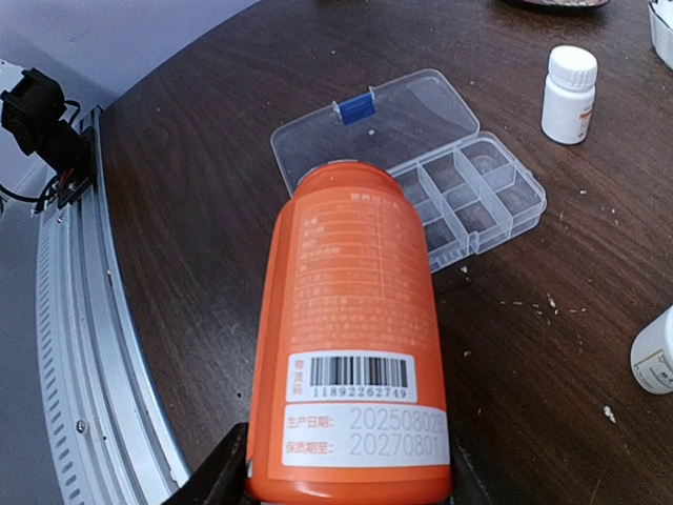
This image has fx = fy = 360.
Question: How far away does point <205, 344> sit from the point where this was shot in cm? A rough figure will do.
Answer: 20 cm from the camera.

Question: Point <634, 248> and point <395, 388>: which of them is farther from the lens?
Answer: Point <634, 248>, by depth.

Question: What's the distance to point <484, 78> from the camera position in cm? A rough figure will do.
Answer: Its depth is about 25 cm.

Question: ok so point <469, 213> and point <421, 318>, which one is further away from the camera in this shot
Answer: That's point <469, 213>.

Question: From where this photo was taken, how far away is point <86, 287> in cm? A rough figure will do.
Answer: That's 26 cm.

